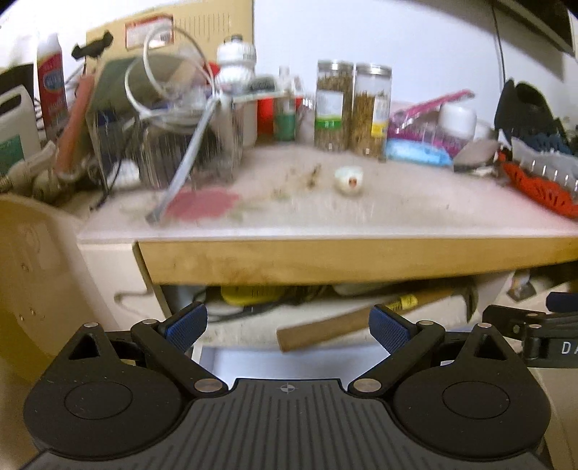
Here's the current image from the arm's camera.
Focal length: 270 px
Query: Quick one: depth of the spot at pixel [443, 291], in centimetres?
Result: 35.5 cm.
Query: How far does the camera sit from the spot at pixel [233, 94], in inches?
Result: 12.7 in.
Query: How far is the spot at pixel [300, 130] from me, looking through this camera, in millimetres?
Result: 454 mm.
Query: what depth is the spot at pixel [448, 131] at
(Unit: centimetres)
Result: 42.8 cm.
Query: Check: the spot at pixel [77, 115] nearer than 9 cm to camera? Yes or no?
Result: No.
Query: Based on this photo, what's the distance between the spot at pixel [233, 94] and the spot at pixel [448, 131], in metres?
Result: 0.405 m.
